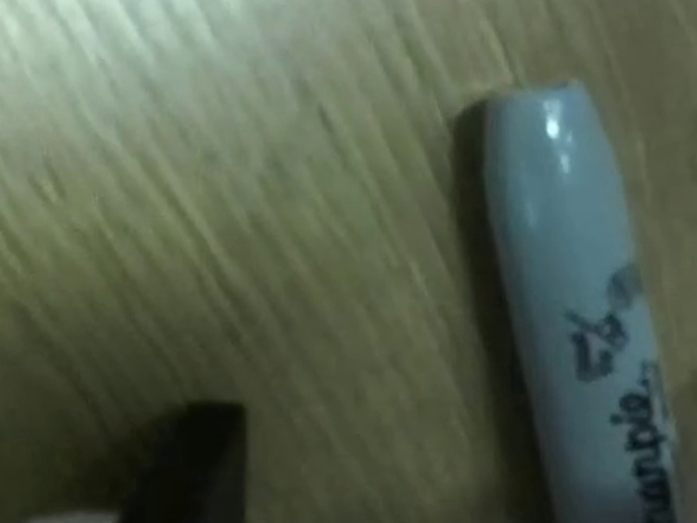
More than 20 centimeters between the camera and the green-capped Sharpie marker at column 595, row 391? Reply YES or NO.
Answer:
NO
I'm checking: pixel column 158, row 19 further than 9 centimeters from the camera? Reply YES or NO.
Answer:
YES
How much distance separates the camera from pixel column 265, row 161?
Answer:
about 15.3 centimeters
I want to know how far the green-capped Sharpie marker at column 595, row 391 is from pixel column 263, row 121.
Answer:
about 5.7 centimeters
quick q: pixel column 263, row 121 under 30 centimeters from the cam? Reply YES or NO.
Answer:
YES
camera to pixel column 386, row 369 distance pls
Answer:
about 16.1 centimeters
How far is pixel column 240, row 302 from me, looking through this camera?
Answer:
about 15.3 centimeters
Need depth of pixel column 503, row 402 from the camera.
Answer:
about 16.8 centimeters
